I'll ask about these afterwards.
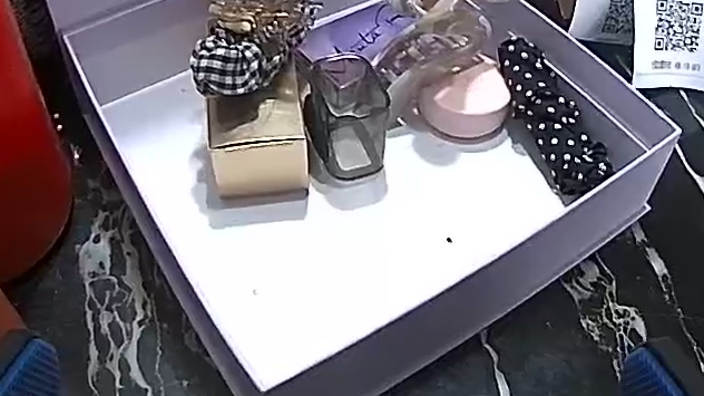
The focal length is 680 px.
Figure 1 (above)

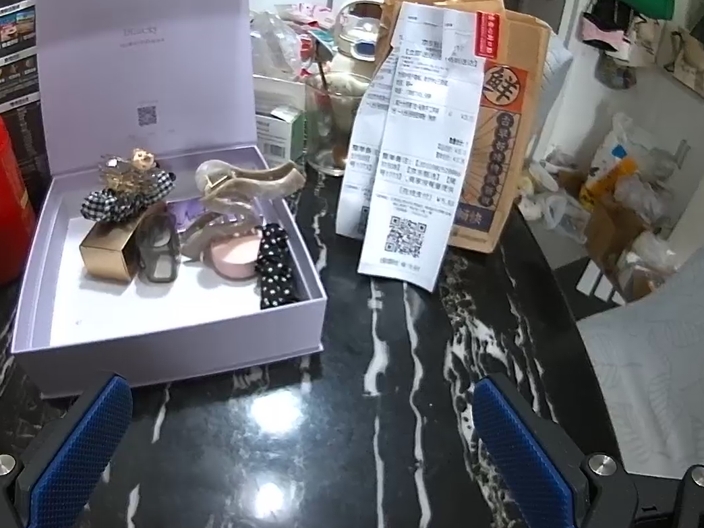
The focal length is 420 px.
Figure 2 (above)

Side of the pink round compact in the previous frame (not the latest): right.
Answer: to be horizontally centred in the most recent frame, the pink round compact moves right.
